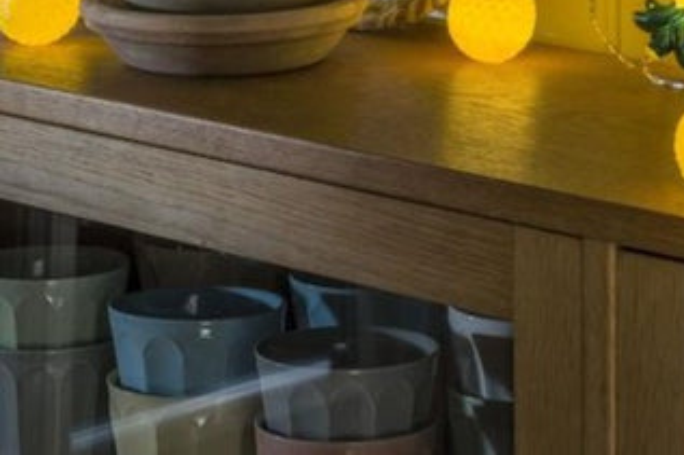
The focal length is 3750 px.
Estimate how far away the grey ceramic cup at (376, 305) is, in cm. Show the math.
Edge pixels: (288, 299), (445, 313)
Real size ≈ 7.9 cm
Size in pixels = √((445 - 288)² + (313 - 299)²) = 158 px
Distance = focal length × real size / size in pixels = 3750 × 7.9 / 158 = 187.5 cm
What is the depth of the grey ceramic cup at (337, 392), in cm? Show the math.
Edge pixels: (258, 385), (439, 385)
Real size ≈ 9.2 cm
Size in pixels = 439 - 258 = 181 px
Distance = focal length × real size / size in pixels = 3750 × 9.2 / 181 = 190.6 cm
